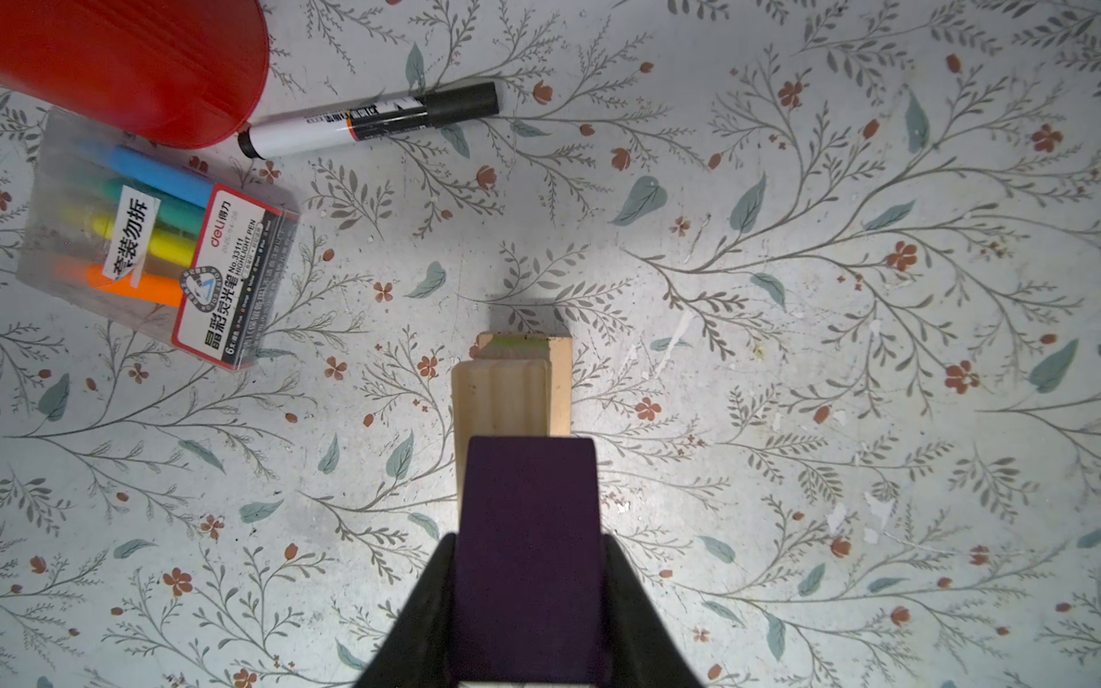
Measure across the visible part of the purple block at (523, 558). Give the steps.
Real span: about 2.9 cm
Opposite edges: (454, 557), (602, 561)
Span in pixels = sqrt((602 - 454)^2 + (561 - 557)^2) = 148 px
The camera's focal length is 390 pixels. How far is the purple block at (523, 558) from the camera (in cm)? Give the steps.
Depth = focal length * real span / span in pixels = 390 * 2.9 / 148 = 7.6 cm
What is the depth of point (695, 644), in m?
0.063
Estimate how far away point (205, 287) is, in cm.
22.0
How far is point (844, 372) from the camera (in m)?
0.227
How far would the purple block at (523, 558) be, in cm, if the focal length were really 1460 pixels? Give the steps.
Depth = focal length * real span / span in pixels = 1460 * 2.9 / 148 = 28.6 cm
